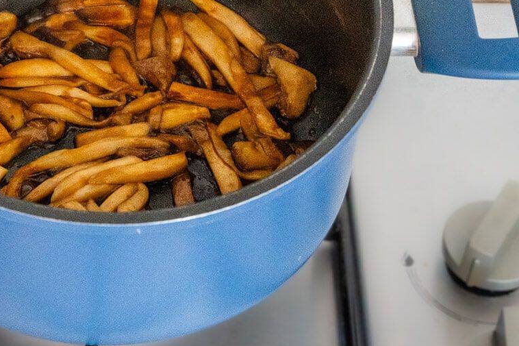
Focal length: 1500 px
The browned mushroom slice at (74, 157) and the sliced mushroom at (222, 16) sit about 110 mm from each other.
Lengthwise, the browned mushroom slice at (74, 157) comes in at around 66 mm.
